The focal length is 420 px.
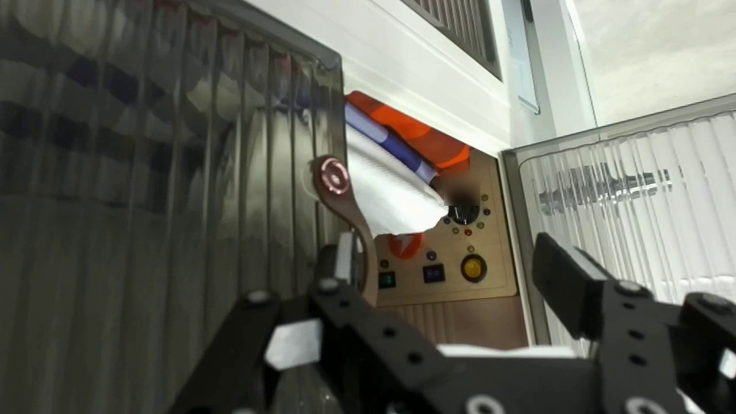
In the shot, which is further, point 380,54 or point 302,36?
point 380,54

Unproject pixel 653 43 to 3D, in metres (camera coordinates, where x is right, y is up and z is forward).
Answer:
(1.362, 0.780, 2.014)

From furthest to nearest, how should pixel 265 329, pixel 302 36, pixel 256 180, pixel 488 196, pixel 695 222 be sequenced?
pixel 488 196 > pixel 695 222 > pixel 302 36 > pixel 256 180 > pixel 265 329

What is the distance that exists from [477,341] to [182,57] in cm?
30.3

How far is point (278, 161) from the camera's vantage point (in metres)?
0.169

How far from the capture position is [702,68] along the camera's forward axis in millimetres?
2205

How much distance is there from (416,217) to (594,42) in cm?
212.8

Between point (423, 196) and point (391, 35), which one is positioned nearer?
point (391, 35)

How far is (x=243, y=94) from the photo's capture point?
16.7 cm

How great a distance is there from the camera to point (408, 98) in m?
0.261

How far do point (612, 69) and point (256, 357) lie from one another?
2596mm

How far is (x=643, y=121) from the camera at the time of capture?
30.1 cm

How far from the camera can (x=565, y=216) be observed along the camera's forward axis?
12.36 inches

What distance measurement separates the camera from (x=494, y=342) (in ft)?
1.110

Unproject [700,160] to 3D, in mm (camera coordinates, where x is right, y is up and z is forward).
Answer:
(223, 32, 283)

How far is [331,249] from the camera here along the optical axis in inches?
5.97

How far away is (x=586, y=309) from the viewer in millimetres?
131

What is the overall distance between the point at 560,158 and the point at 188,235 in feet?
0.918

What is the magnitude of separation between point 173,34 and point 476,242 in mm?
267

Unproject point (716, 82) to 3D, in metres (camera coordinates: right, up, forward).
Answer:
(1.924, 0.691, 2.333)

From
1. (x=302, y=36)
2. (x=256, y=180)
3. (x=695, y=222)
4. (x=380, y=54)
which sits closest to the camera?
(x=256, y=180)

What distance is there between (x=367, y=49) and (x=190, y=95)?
114 millimetres

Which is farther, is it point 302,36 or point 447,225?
point 447,225
